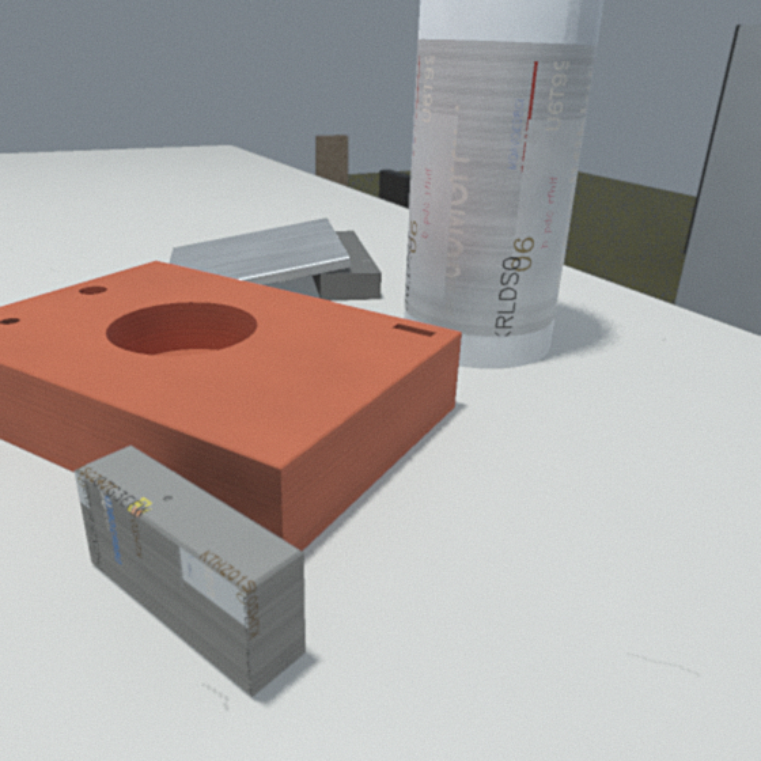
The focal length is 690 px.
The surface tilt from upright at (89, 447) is 0°.
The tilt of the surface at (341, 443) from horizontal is 90°.
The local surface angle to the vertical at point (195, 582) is 0°.
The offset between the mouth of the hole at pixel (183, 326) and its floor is 0.8 inches.
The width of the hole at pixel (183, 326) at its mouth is 2.0 inches.
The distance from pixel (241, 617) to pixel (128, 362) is 4.3 inches.
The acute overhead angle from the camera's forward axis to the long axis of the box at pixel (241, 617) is 52°.
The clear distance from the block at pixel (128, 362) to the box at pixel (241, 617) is 0.4 inches.
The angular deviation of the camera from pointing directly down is 64°.
